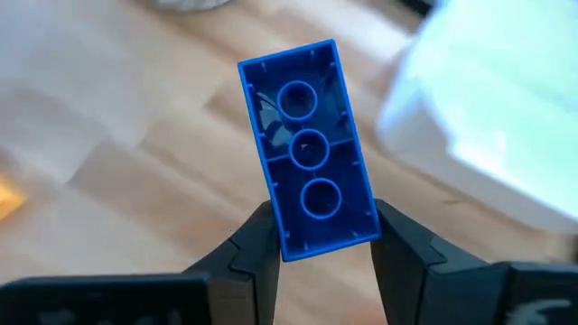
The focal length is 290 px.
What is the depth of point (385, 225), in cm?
8.5
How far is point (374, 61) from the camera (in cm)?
25.9
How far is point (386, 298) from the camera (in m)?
0.081
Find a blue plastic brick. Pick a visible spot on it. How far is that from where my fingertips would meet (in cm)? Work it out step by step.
Where the fingertips would meet: at (322, 213), depth ≈ 10.9 cm
Blue plastic brick: at (302, 136), depth ≈ 8.5 cm
Forward = object depth − fingertip depth = 8.5 − 10.9 = -2.4 cm
Right of the fingertips ≈ -0.8 cm
Down from the fingertips ≈ -2.6 cm
Distance = √(forward² + right² + down²) = √((-2.4)² + (-0.8)² + (-2.6)²) = 3.6 cm
